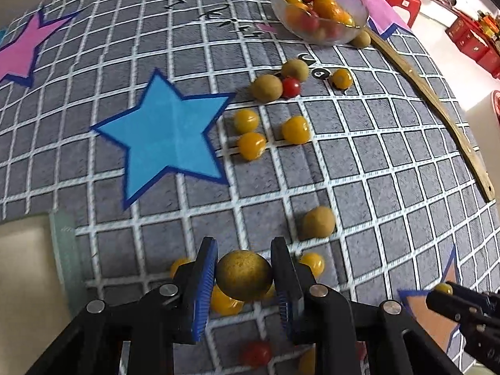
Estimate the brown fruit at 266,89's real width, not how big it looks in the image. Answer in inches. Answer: 1.1
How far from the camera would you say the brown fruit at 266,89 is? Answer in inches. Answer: 7.7
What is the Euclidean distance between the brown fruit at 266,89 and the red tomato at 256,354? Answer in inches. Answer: 8.1
